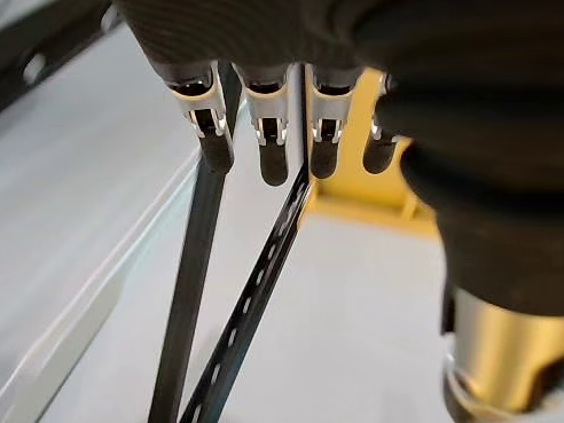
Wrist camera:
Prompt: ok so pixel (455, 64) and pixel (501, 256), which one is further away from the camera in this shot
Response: pixel (501, 256)

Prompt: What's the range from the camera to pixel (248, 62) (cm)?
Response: 8.0

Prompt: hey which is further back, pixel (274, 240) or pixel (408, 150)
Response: pixel (274, 240)

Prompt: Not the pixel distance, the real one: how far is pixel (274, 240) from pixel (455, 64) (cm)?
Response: 63.1

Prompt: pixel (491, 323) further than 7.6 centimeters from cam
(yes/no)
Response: yes

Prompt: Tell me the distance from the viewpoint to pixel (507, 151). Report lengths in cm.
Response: 6.1

